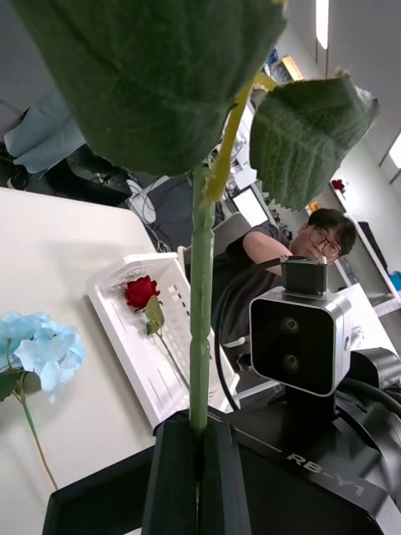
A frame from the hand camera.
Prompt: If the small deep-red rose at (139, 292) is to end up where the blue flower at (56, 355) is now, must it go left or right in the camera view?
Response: left

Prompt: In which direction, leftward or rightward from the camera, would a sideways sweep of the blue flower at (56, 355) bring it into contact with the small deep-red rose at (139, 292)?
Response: rightward

